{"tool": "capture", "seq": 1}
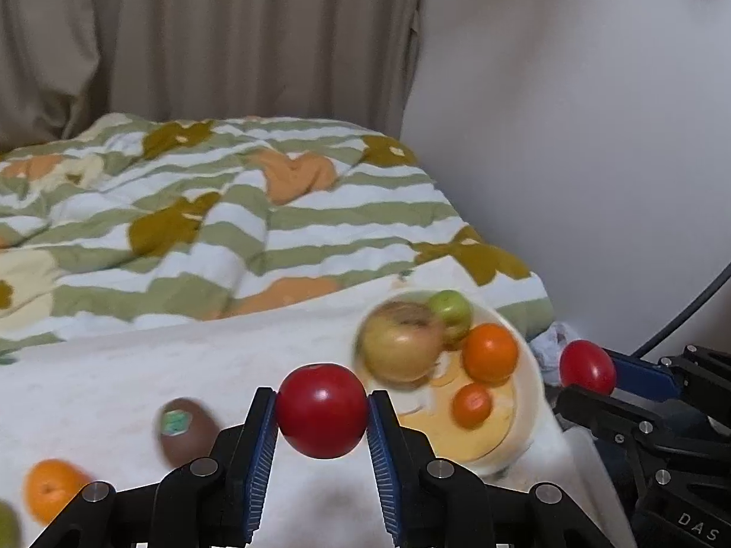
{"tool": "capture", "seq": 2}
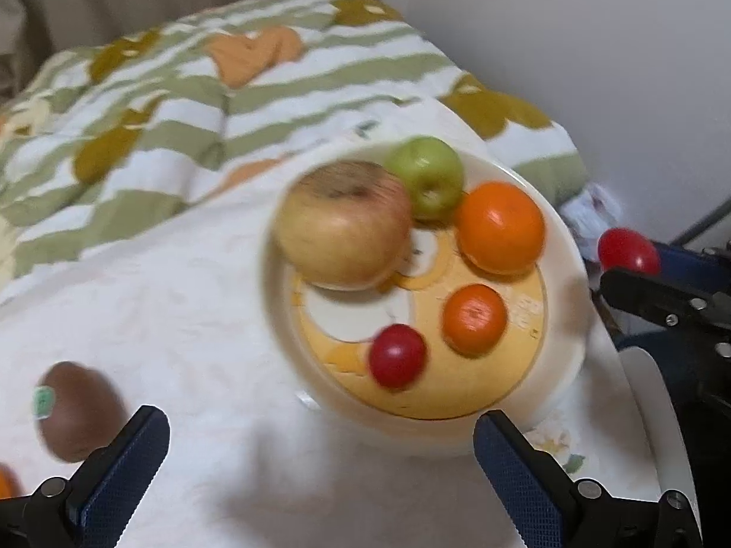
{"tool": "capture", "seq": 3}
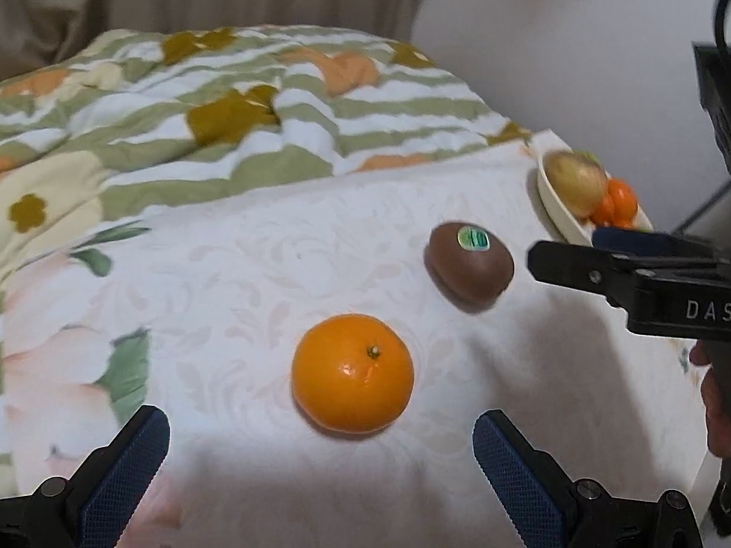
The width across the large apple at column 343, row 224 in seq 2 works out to three inches.
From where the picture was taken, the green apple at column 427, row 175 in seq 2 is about eight inches away.
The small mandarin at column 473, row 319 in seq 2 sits seven inches from the camera.
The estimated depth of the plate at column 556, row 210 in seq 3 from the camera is eleven inches.
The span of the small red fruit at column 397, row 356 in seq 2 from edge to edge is one inch.
